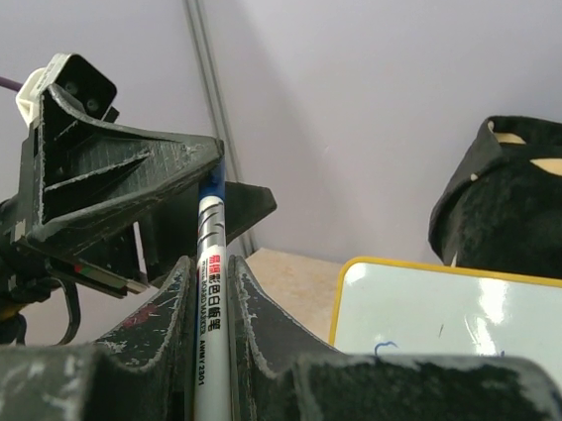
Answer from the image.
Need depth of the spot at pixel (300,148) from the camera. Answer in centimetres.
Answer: Around 90.3 centimetres.
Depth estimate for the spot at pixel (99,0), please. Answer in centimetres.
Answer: It's about 74.1 centimetres away.
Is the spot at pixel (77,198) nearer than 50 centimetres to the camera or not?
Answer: yes
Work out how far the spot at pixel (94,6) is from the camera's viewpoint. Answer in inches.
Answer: Looks like 28.9 inches.
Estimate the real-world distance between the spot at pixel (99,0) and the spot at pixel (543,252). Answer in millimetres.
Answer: roughly 787 millimetres
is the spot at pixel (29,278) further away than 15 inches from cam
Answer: no
